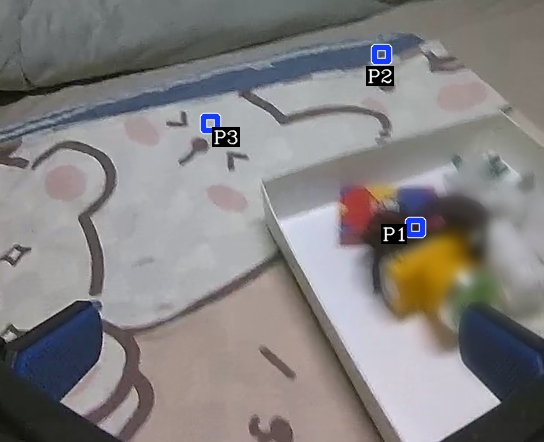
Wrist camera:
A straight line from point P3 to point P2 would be 25.9 cm long.
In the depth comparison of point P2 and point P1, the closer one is point P1.
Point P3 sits 59.0 cm from the camera.
